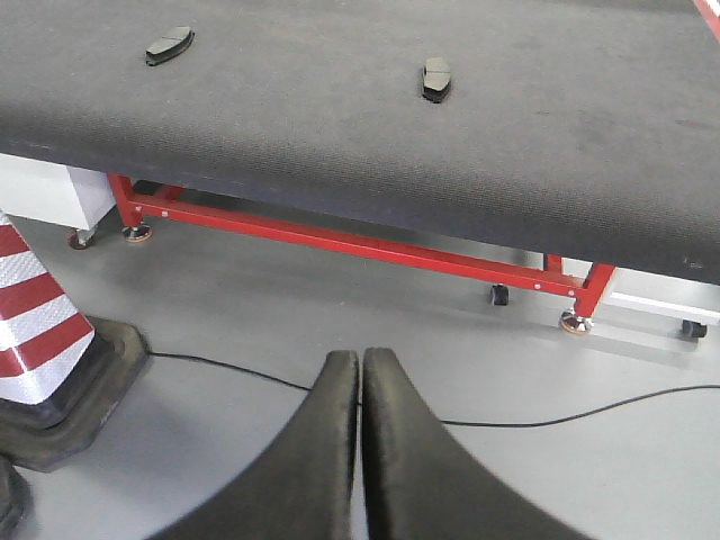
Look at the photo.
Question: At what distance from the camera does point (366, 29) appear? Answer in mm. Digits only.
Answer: 848

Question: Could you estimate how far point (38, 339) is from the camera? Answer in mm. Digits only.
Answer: 1074

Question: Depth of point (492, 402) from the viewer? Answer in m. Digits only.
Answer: 1.160

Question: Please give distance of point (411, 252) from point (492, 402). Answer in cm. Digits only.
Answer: 42.1

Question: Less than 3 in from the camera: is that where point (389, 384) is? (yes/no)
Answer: no

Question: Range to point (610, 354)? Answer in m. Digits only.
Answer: 1.264

